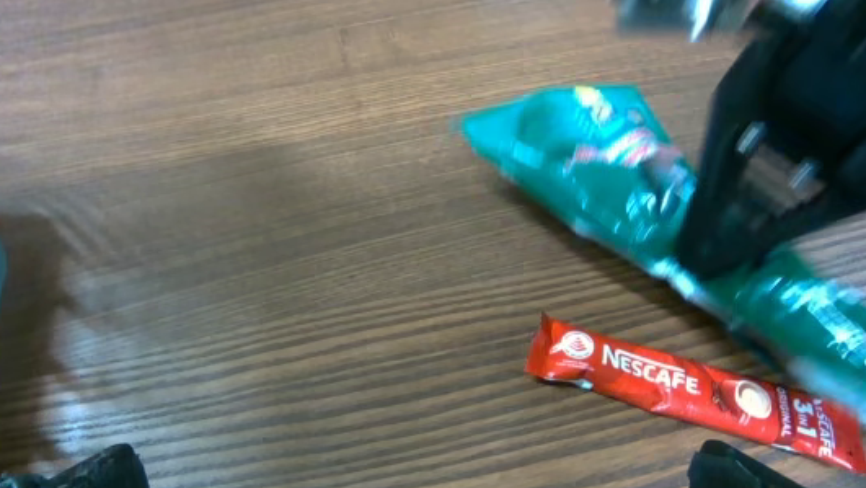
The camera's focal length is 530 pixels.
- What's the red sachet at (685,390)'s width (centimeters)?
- 2.8 cm
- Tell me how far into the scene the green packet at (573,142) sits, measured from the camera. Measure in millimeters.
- 277 mm
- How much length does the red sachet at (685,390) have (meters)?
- 0.154 m
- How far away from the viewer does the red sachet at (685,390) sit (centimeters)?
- 24.4 cm
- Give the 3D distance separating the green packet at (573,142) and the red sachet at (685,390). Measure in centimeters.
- 13.5 cm
